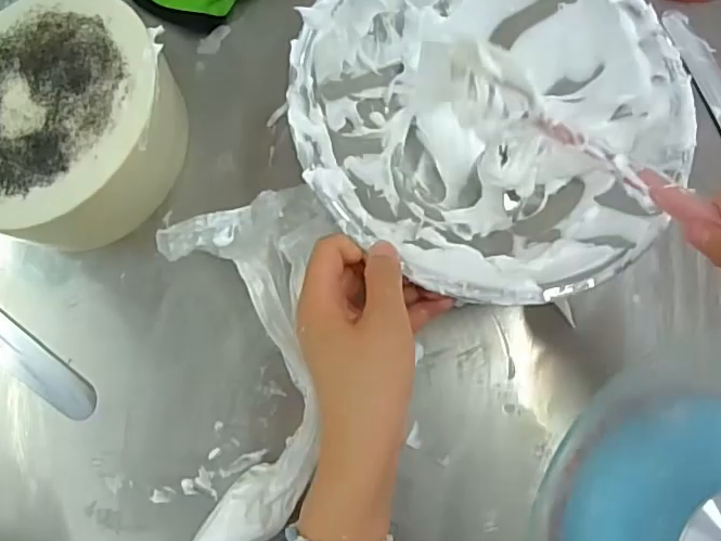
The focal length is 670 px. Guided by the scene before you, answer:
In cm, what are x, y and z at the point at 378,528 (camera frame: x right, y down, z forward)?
(0.7, 11.7, 28.8)

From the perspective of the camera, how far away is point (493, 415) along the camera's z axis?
16.58 inches

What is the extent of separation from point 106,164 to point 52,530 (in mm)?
255

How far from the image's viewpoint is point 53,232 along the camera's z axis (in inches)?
14.39

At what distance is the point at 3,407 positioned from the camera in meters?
0.414

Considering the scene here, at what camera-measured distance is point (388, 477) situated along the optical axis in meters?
0.288

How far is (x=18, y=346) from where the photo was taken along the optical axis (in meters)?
0.417

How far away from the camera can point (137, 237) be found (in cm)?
42.8

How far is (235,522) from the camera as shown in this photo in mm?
385

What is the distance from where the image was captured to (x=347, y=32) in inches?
15.16

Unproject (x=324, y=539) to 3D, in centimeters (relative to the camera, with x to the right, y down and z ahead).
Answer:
(-1.8, 11.8, 27.8)

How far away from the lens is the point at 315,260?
33.4 centimetres

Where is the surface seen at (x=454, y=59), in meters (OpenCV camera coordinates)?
(0.051, -0.124, 0.373)
